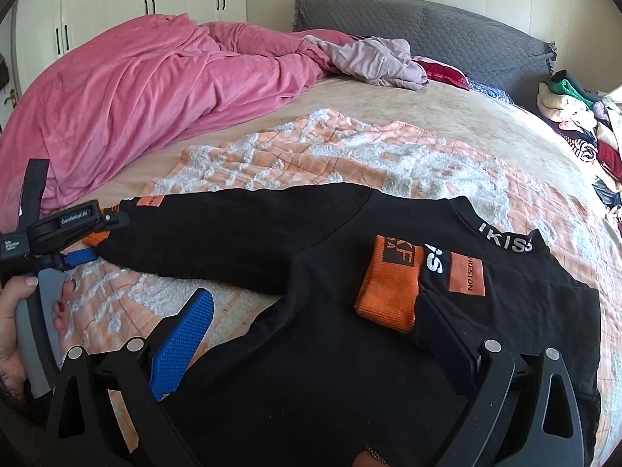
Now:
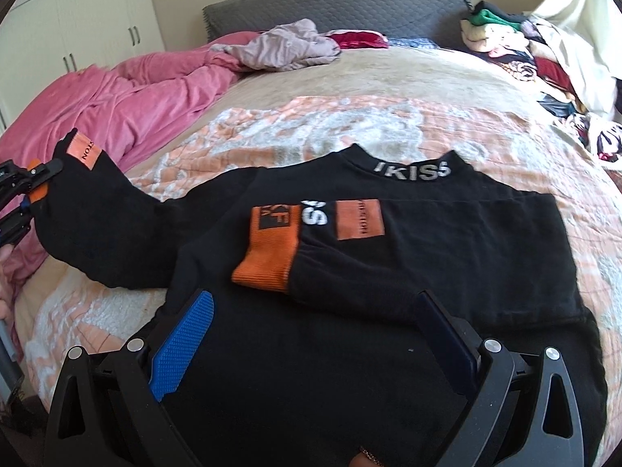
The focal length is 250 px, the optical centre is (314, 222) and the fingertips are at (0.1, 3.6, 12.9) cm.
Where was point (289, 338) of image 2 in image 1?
[402, 376]
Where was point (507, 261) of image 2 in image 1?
[558, 338]
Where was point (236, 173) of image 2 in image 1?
[350, 187]
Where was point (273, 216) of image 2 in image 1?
[398, 251]
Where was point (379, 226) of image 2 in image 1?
[481, 286]
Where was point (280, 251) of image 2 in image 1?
[404, 291]
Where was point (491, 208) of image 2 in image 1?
[555, 290]
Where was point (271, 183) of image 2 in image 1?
[385, 211]
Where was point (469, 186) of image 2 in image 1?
[543, 266]
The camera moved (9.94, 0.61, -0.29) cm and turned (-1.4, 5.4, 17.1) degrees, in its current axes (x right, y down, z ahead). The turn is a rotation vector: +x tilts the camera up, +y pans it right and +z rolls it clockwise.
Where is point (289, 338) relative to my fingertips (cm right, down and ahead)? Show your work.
In image 1: (402, 376)
Lens distortion: too large to triangulate
Depth by eye: about 16.4 cm
Right of the camera: about -1.8 cm
Down from the camera: about 8.2 cm
Offset = (right, down, depth) - fingertips = (-1.8, 8.2, 16.4) - (0.1, 3.6, 12.9) = (-1.9, 4.6, 3.5) cm
If I closed now, would that point be between the fingertips? no
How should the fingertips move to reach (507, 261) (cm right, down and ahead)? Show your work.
In image 1: (558, 338)
Lens distortion: too large to triangulate
Depth by eye: about 17.7 cm
Right of the camera: about 17.7 cm
Down from the camera: about 3.6 cm
Offset = (right, down, depth) - fingertips = (17.7, 3.6, 17.7) - (0.1, 3.6, 12.9) = (17.6, 0.0, 4.8) cm
If I closed now, would that point be between the fingertips? no
